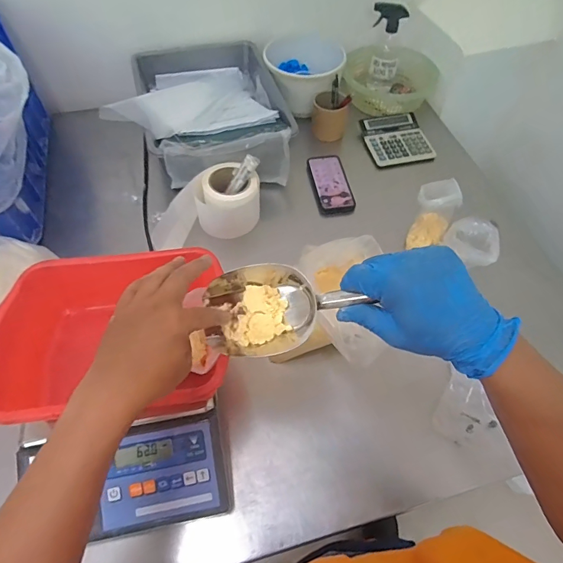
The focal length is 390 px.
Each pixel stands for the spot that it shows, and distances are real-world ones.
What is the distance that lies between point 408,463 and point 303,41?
1.088 metres

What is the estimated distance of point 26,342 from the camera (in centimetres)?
52.4

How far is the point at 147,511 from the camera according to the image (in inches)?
19.84

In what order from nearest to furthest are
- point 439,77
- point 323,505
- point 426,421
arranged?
point 323,505
point 426,421
point 439,77

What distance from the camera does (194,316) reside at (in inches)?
15.14

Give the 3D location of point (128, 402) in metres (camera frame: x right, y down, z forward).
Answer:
(-0.128, 0.102, 0.330)

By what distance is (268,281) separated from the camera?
44.2 cm

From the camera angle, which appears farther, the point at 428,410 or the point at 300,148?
the point at 300,148

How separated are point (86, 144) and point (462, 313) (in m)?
0.984

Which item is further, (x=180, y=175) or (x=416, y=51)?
(x=416, y=51)

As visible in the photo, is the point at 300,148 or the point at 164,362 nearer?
the point at 164,362

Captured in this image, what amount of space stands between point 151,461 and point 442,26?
1.253m

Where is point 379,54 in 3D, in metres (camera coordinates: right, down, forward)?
(0.261, -0.604, 1.047)

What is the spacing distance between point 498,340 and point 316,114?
2.638 feet

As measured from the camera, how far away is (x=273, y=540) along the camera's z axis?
1.705 feet

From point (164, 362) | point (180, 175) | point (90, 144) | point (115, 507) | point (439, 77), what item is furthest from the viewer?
point (439, 77)

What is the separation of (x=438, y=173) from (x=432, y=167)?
0.83 inches

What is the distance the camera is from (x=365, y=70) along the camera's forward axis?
1.086 metres

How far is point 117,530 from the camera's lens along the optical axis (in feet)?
1.634

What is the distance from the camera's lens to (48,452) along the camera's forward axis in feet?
0.981

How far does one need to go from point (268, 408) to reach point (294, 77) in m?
0.780

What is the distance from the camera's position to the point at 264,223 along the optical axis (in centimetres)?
92.2

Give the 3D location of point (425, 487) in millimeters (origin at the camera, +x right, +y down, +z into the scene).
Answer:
(217, 311, 593)
